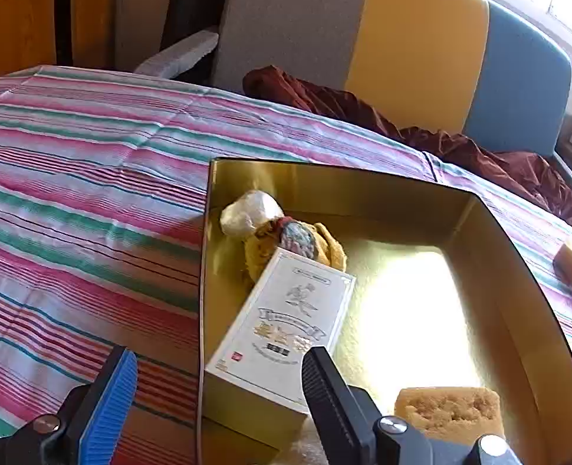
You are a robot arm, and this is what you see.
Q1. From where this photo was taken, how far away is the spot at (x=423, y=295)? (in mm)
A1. 293

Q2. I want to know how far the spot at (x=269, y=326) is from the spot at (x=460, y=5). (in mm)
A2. 1088

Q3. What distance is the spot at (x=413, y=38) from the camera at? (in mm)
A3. 866

